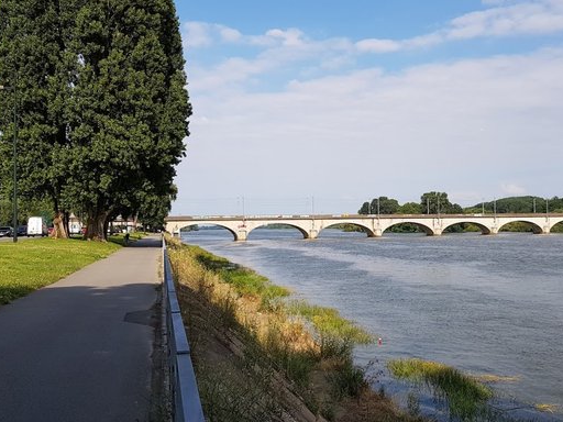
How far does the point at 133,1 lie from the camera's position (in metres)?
38.7

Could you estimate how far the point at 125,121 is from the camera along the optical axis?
1412 inches

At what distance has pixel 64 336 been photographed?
1000 centimetres

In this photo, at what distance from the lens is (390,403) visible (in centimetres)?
1136

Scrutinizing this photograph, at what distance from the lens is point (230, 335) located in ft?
41.7

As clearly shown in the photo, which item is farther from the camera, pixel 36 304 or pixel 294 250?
pixel 294 250

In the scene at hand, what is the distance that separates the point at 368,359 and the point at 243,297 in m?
9.77

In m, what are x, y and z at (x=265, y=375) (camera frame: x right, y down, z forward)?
(-0.23, 2.37, 9.01)

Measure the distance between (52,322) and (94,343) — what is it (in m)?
2.28

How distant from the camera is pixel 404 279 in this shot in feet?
117

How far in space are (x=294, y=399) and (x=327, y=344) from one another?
521 cm

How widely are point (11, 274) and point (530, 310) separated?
18.0m

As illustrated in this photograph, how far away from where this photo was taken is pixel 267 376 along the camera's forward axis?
8853 mm

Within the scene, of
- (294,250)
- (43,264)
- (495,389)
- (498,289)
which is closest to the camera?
(495,389)

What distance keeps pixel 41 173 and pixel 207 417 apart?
34.5 m

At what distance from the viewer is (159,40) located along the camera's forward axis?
41.3 meters

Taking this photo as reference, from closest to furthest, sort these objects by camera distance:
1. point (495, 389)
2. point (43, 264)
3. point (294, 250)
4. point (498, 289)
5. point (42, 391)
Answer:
point (42, 391) < point (495, 389) < point (43, 264) < point (498, 289) < point (294, 250)

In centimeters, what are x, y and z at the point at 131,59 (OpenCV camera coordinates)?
(-893, -900, 3752)

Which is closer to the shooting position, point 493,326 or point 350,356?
point 350,356

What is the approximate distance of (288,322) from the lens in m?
18.0

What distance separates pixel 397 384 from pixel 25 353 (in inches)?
302

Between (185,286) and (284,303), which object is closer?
(185,286)

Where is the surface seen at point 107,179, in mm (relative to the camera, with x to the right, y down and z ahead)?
(-9880, -1776, 35794)
